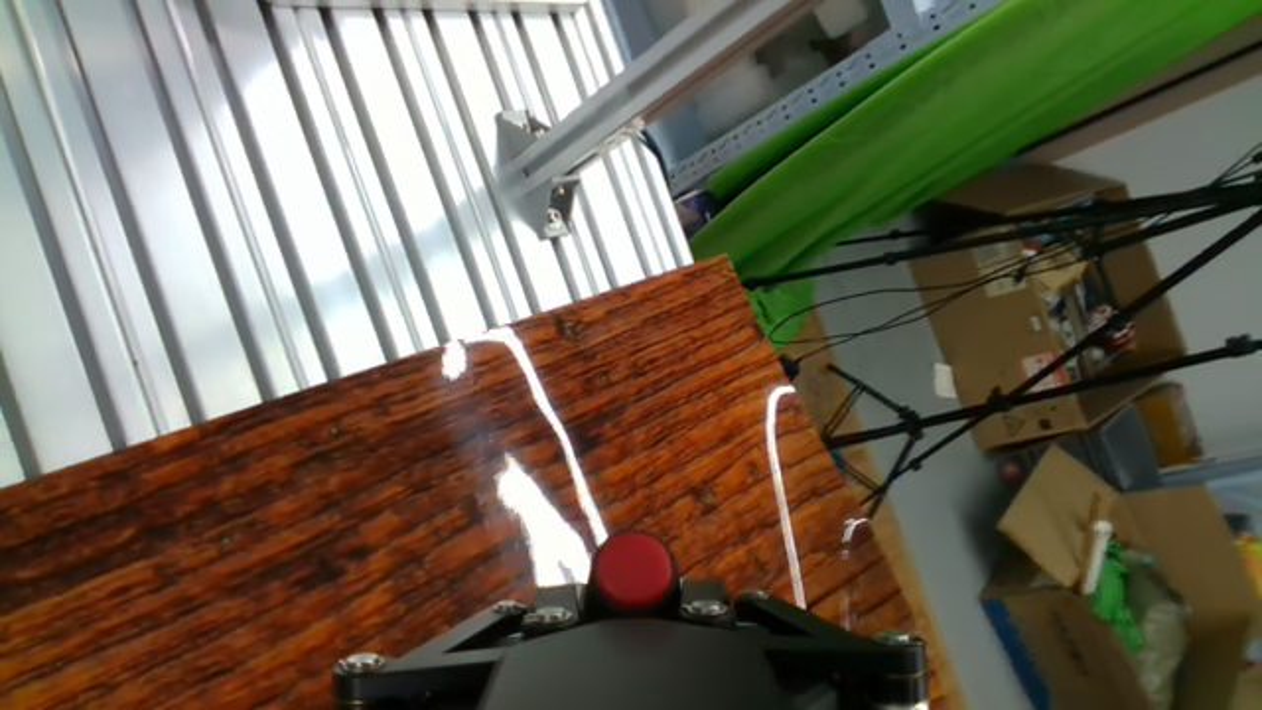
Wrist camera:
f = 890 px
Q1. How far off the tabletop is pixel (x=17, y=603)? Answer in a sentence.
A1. Its height is 0.0 cm.

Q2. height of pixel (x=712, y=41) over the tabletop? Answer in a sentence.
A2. It's 20.8 cm up.

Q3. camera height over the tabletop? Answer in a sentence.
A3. The camera is at 51.9 cm.

